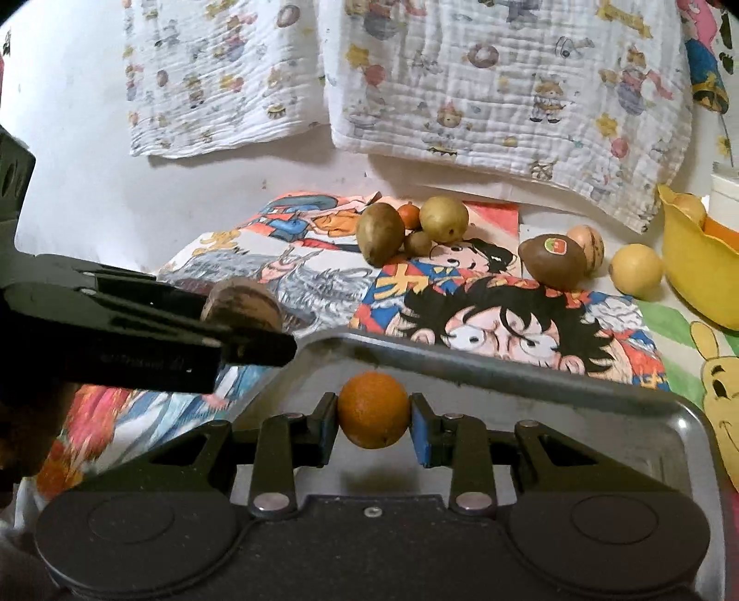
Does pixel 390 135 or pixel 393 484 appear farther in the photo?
pixel 390 135

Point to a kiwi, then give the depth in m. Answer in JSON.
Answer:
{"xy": [552, 261], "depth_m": 0.282}

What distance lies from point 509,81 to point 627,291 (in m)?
0.268

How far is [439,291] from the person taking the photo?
310mm

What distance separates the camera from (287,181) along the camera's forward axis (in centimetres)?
52.5

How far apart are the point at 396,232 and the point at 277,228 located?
17.5 cm

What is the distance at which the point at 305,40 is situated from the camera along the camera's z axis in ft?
1.141

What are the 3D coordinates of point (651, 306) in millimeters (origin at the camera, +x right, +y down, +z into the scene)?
(285, -12, 270)

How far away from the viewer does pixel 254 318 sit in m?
0.165

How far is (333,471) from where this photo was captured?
17.3 centimetres

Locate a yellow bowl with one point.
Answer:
(693,273)

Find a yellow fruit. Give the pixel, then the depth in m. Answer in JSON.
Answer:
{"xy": [635, 271], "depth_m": 0.265}

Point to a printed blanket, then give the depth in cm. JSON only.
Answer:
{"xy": [462, 83], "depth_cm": 32.8}

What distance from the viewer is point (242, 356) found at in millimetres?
133

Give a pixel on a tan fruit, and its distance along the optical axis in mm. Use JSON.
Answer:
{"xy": [587, 243], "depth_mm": 300}

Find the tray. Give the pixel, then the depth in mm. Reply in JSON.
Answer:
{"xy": [508, 375], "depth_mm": 208}

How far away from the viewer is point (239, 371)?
0.242 m

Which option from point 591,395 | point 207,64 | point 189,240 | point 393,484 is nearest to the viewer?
point 393,484

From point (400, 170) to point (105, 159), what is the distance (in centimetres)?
81.0

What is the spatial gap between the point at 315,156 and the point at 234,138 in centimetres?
15.0

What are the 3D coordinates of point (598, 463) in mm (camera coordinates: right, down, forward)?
(51, 33, 61)

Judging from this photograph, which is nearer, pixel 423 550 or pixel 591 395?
pixel 423 550

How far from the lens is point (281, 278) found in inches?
13.36
